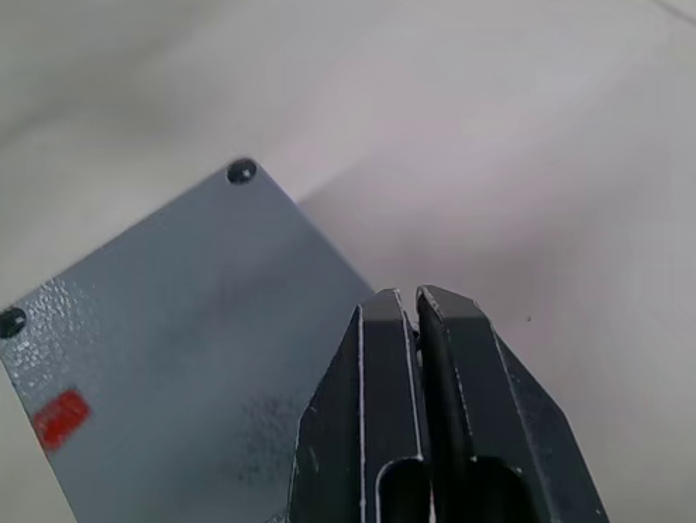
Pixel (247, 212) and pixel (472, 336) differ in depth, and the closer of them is pixel (472, 336).
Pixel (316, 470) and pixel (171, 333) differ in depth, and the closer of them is pixel (316, 470).
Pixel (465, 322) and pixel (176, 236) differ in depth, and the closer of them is pixel (465, 322).
